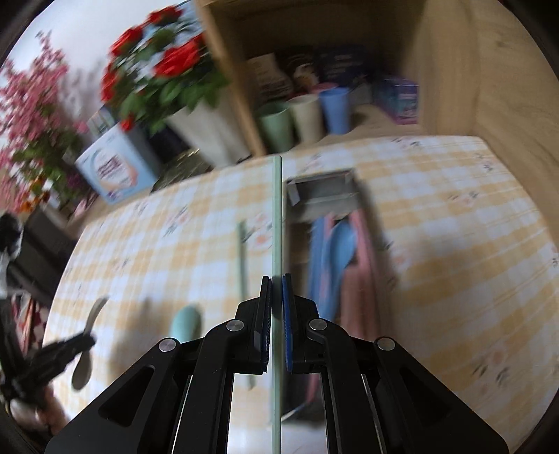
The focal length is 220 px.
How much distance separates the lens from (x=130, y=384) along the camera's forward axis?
0.144ft

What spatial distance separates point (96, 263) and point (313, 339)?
54.6cm

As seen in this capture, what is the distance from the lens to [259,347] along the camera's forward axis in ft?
0.234

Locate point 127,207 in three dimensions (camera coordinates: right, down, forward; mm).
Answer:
(-416, -71, 499)

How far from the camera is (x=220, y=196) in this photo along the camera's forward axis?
0.380 metres

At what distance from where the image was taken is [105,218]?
51.8 centimetres

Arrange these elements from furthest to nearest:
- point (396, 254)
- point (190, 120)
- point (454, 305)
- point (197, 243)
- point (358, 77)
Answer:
point (358, 77) > point (190, 120) > point (197, 243) > point (396, 254) > point (454, 305)

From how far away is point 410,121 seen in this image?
419mm

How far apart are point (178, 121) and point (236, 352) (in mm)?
436

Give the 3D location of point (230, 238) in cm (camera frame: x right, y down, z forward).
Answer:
(-6.5, 0.9, 30.5)

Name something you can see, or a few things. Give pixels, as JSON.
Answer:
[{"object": "pale green chopstick", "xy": [277, 217]}]

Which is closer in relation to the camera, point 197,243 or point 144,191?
point 197,243

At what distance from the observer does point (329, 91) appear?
0.417 m

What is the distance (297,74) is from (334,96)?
6.07 inches

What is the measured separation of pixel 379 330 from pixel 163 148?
2.451 feet

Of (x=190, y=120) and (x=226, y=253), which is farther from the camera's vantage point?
(x=190, y=120)

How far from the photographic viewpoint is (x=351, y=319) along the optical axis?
17.4 cm

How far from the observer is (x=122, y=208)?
1.668 feet
